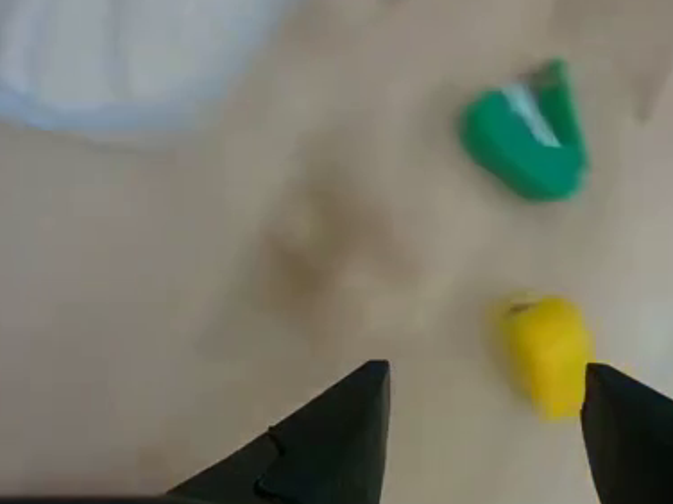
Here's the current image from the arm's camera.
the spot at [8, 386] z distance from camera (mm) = 150
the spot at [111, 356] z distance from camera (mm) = 154
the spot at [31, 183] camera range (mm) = 151
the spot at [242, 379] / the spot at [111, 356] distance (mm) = 32
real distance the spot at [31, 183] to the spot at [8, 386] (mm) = 49
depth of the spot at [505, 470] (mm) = 177
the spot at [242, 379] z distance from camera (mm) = 161
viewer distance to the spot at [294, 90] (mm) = 163
